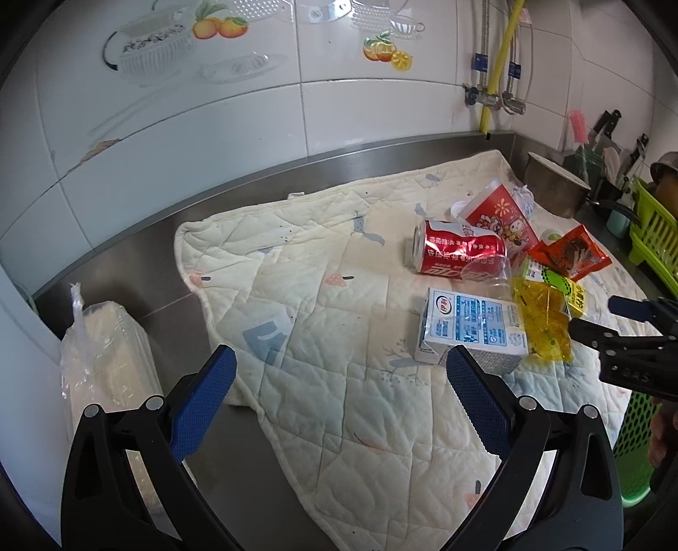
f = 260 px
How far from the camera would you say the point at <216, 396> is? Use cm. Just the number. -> 8.5
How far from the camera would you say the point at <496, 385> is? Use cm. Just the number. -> 7.3
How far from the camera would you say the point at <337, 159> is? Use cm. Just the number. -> 33.8
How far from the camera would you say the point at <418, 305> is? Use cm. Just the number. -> 28.7
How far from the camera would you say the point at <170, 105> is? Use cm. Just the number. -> 19.3
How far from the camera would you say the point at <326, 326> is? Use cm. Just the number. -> 26.9
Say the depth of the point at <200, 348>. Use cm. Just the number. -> 26.2
